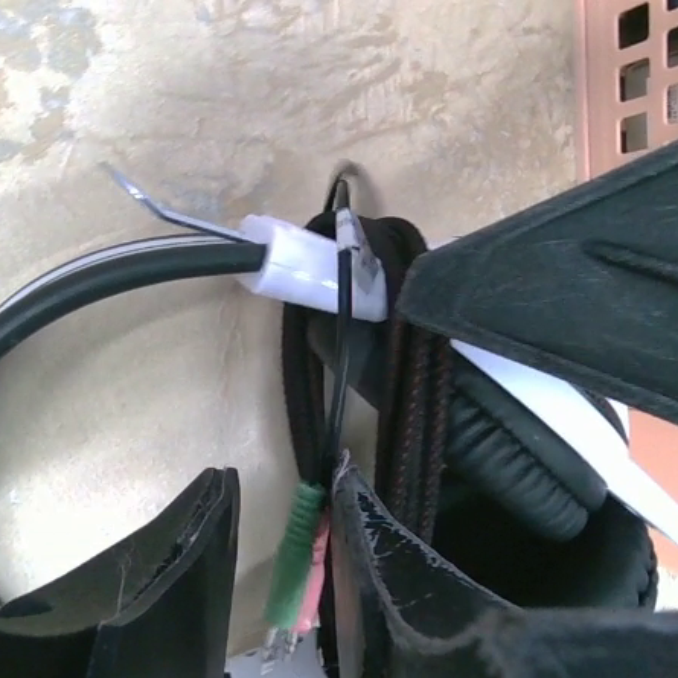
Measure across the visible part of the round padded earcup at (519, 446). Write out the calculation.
Actual span ≈ 2.3 cm
Opposite edges: (483, 493), (541, 420)
Apparent span = sqrt((541 - 483)^2 + (493 - 420)^2) = 93 px
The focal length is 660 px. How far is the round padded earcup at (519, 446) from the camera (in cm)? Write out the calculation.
Distance from the camera = focal length * actual span / apparent span = 660 * 2.3 / 93 = 16.3 cm
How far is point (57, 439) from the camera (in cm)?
19.4
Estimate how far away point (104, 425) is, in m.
0.200
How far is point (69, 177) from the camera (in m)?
0.189
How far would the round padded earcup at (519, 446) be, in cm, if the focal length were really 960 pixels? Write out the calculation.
Distance from the camera = focal length * actual span / apparent span = 960 * 2.3 / 93 = 23.7 cm
